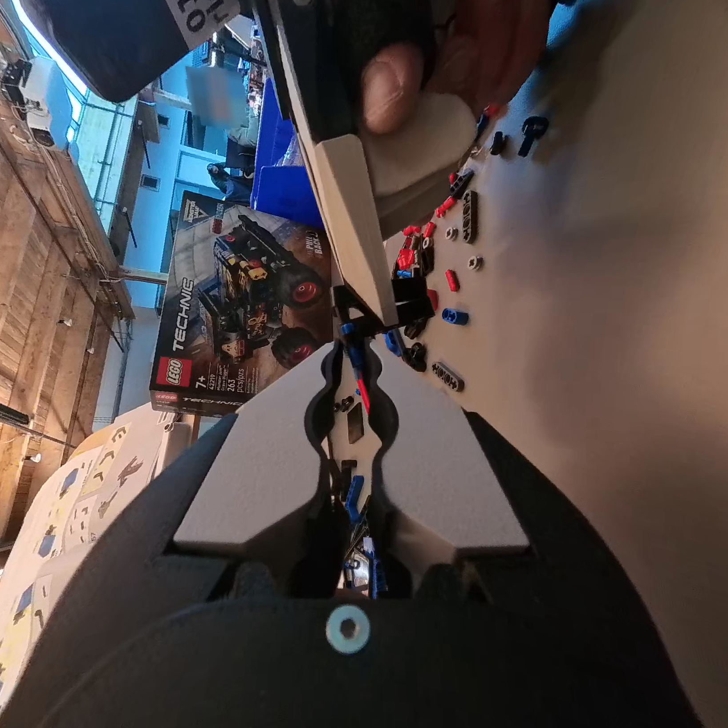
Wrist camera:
camera depth of pixel x=308, y=151	13.2 centimeters.
camera proximity pixel x=28, y=401 vs pixel x=431, y=410	Pixel x=431, y=410.
lens-to-pixel x=727, y=690 distance	8.9 centimeters.
measured depth of pixel x=304, y=108	11.4 centimeters.
